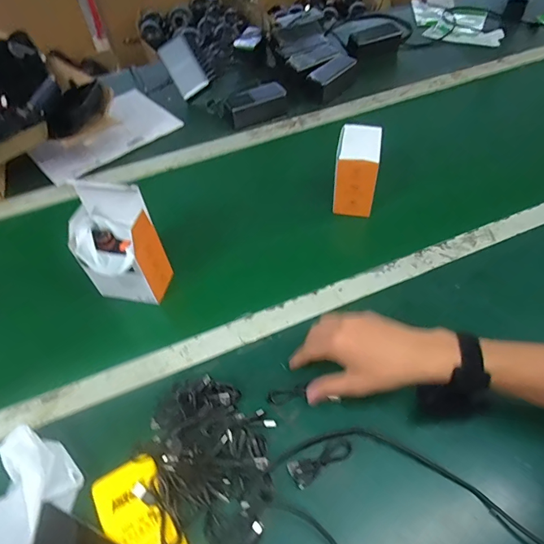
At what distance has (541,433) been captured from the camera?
0.463 meters

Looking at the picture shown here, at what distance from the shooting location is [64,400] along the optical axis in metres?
0.516

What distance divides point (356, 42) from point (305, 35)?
0.129 meters

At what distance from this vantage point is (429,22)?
1.184 m

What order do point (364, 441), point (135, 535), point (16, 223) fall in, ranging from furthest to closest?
point (16, 223) > point (364, 441) > point (135, 535)

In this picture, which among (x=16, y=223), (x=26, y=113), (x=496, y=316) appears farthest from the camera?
(x=16, y=223)

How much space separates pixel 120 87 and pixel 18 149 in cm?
45.6

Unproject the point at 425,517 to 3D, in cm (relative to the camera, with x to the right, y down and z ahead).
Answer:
(16.2, 26.0, 41.5)

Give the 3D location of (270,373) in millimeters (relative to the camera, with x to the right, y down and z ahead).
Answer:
(-2, 132, 519)

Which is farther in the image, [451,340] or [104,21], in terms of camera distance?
[104,21]

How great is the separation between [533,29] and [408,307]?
101.9cm

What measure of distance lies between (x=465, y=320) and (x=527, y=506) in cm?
24.8

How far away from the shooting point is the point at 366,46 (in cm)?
103.6

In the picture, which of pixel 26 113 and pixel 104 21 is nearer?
pixel 26 113

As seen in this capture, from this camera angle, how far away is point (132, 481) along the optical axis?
436 mm

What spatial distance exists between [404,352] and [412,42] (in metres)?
1.010

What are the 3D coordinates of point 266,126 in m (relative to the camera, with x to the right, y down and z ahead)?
(-0.010, -0.315, 0.895)

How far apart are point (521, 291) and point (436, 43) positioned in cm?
83.6

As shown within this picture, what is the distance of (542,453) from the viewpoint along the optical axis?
446mm

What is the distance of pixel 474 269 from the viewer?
0.594 meters

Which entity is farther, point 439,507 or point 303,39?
point 303,39

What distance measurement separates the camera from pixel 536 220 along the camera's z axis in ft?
2.175

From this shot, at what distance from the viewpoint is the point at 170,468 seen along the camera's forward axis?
0.439m
